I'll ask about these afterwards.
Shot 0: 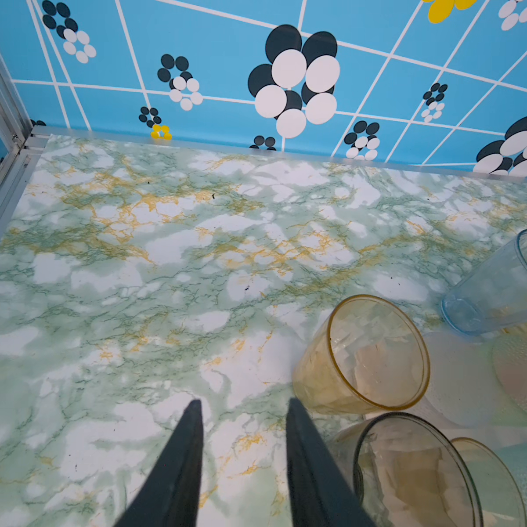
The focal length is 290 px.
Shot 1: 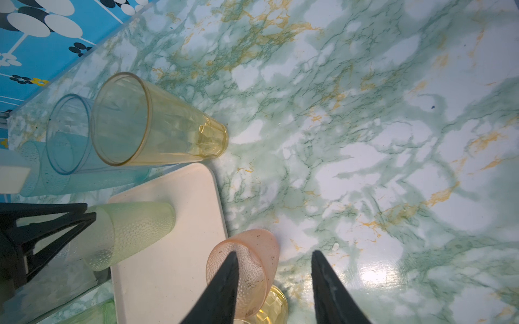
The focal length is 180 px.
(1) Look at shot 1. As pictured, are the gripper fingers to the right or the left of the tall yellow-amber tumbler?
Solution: right
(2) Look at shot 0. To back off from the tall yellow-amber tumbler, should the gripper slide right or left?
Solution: left
